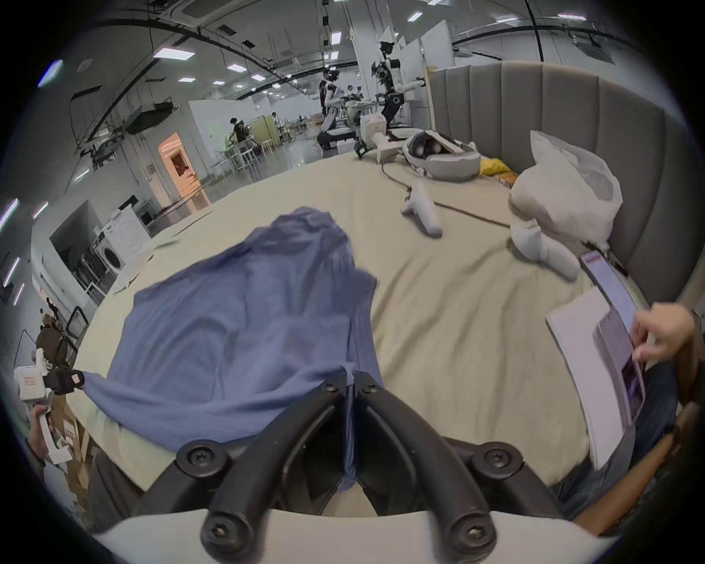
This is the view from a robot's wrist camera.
<question>Using depth, how far is pixel (404, 157) from pixel (379, 165) in millimeters? Number only.</question>
<answer>94</answer>
<question>Find the distance between pixel (444, 368) and pixel (202, 202). Use millimeters. Number only.</question>
<answer>5084</answer>
<question>Which is nearer in depth, pixel (404, 157) or pixel (422, 346)?</question>
<answer>pixel (422, 346)</answer>
<question>Is the distance from the camera to pixel (444, 368) smaller than the distance from the camera to pixel (436, 191)? True or false?</question>
<answer>true</answer>
<question>Looking at this photo, what's the depth of pixel (202, 202) in millimeters? Number only.</question>
<answer>3541</answer>
<question>Can you tell how far pixel (458, 266) is from the camera in millimeters? Number only.</question>
<answer>266</answer>
<question>From the camera, how far is pixel (379, 165) in millimeters? Number only.</question>
<answer>631</answer>
<question>Q: distance between pixel (436, 191) and pixel (458, 266) in millimeters? Number only.</question>
<answer>245</answer>
